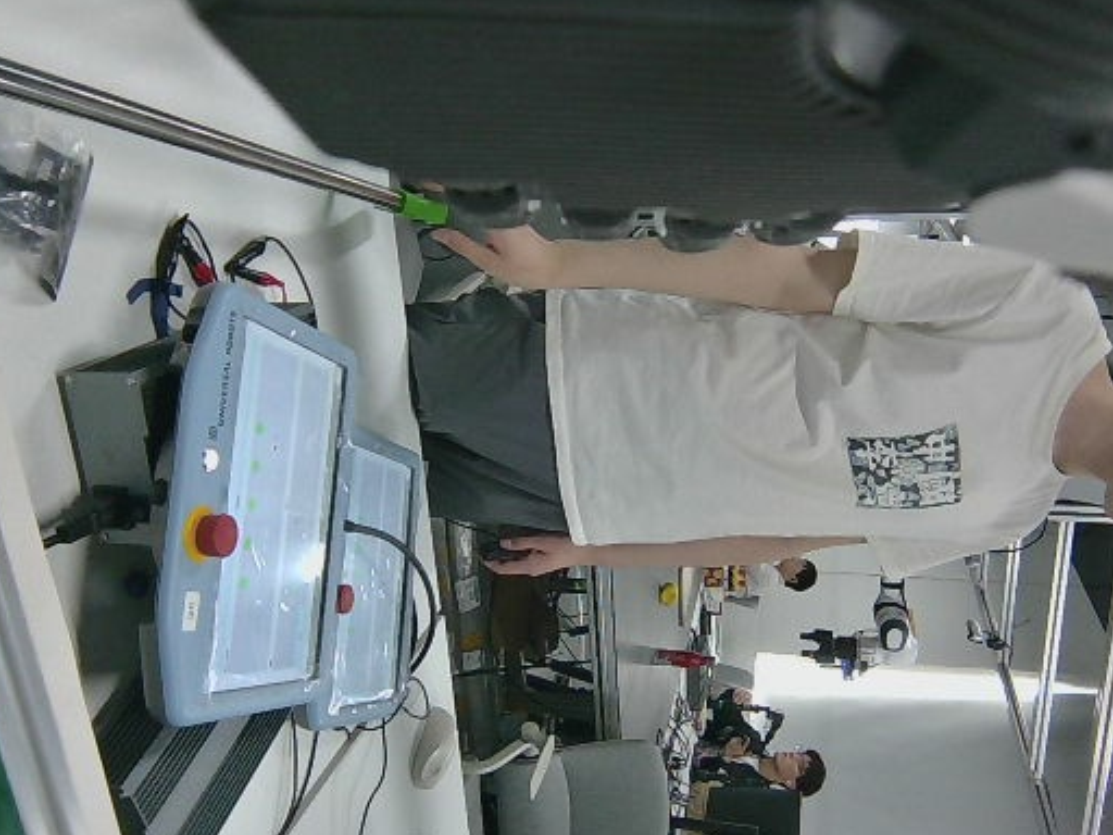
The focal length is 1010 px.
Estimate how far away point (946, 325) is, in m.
1.045
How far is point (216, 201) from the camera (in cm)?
83.4
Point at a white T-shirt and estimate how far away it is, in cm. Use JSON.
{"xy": [890, 422], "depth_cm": 106.2}
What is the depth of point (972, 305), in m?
1.034
